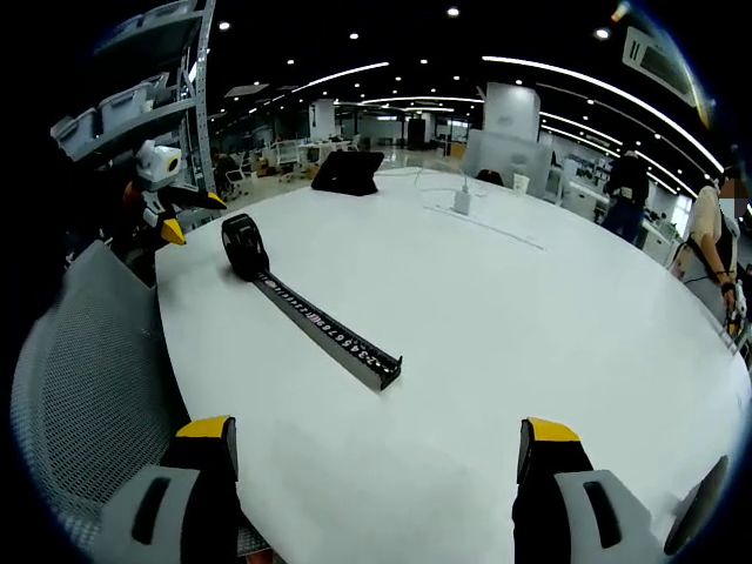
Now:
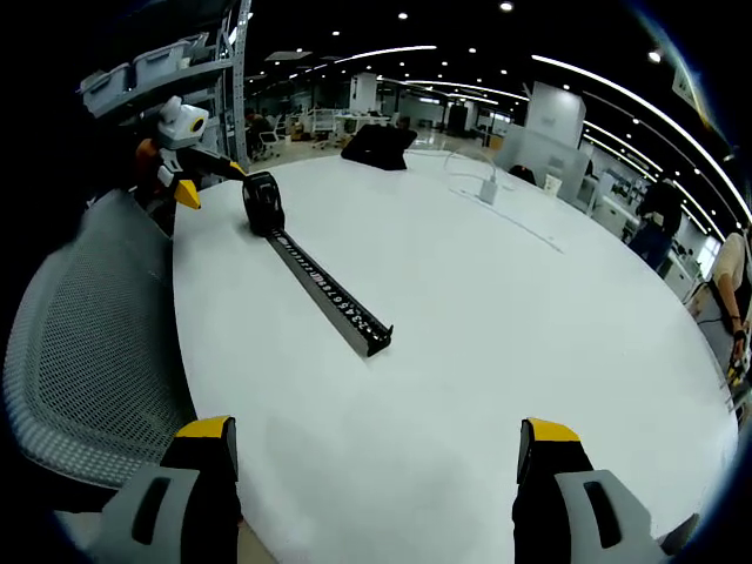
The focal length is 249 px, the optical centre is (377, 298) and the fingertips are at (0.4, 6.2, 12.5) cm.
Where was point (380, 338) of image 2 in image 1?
[390, 370]
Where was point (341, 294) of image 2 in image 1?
[342, 331]
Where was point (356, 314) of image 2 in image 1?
[361, 350]
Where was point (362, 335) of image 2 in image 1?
[372, 370]
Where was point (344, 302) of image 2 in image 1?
[347, 339]
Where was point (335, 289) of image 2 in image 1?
[335, 328]
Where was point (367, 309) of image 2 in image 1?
[371, 343]
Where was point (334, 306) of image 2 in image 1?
[337, 345]
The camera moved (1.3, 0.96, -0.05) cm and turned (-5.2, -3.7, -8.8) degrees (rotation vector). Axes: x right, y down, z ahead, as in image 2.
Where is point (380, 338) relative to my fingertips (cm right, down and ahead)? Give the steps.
Same point in image 1: (390, 370)
Lens distortion: small
Corrected for the turn = (390, 370) rotated by (5.2, 3.7, 8.8) degrees = (396, 349)
Shift in x = 396 − 380 = 16 px
Pixels from centre = 396 − 377 = 19 px
Depth = (focal length × move right − pixels from centre × move ahead) / shift = (249 × 1.3 − 19 × (-0.05)) / 16 = (323.7 − (-0.95)) / 16 = 324.65 / 16 = 20.3 cm
Right of the camera = (x − centre x) × depth / focal length = (380 − 377) × 20.3 / 249 = 0.2 cm
Down from the camera = (y − centre y) × depth / focal length = (338 − 298) × 20.3 / 249 = 3.3 cm
Offset = (right, down, depth) − fingertips = (0.2, 3.3, 20.3) − (0.4, 6.2, 12.5) = (-0.2, -2.9, 7.8) cm
Would closing now pinch that exact spot? no
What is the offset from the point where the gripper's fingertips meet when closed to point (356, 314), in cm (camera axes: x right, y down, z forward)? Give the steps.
Same point in image 1: (361, 350)
Lens distortion: small
Corrected for the turn = (361, 350) rotated by (5.2, 3.7, 8.8) degrees = (371, 325)
Shift in x = 371 − 356 = 15 px
Pixels from centre = 371 − 377 = -6 px
Depth = (focal length × move right − pixels from centre × move ahead) / shift = (249 × 1.3 − (-6) × (-0.05)) / 15 = (323.7 − 0.3) / 15 = 323.4 / 15 = 21.6 cm
Right of the camera = (x − centre x) × depth / focal length = (356 − 377) × 21.6 / 249 = -1.8 cm
Down from the camera = (y − centre y) × depth / focal length = (314 − 298) × 21.6 / 249 = 1.4 cm
Offset = (right, down, depth) − fingertips = (-1.8, 1.4, 21.6) − (0.4, 6.2, 12.5) = (-2.2, -4.8, 9.1) cm
Would closing now pinch that exact spot? no
